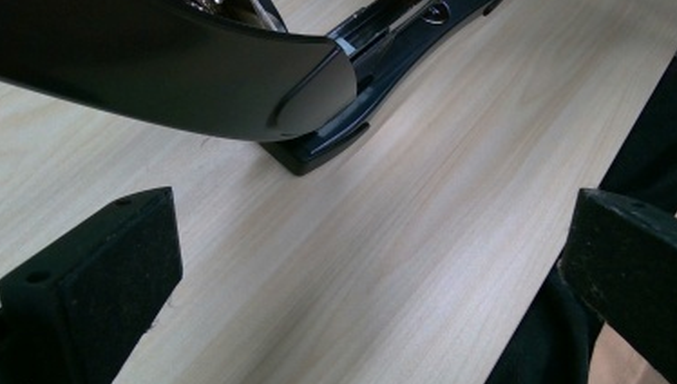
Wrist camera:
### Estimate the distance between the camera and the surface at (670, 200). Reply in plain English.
Measured from the camera, the surface at (670, 200) is 26.3 cm away.

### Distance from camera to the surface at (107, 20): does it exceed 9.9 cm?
No.

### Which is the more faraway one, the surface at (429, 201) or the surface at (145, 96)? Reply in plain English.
As for the surface at (429, 201) and the surface at (145, 96), the farther away is the surface at (429, 201).

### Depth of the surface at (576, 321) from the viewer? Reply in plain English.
The camera's distance to the surface at (576, 321) comes out to 21.1 cm.

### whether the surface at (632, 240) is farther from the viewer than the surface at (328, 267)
No.

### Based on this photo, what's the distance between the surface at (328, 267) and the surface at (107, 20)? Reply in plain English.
From the surface at (328, 267) to the surface at (107, 20) it is 14.3 cm.

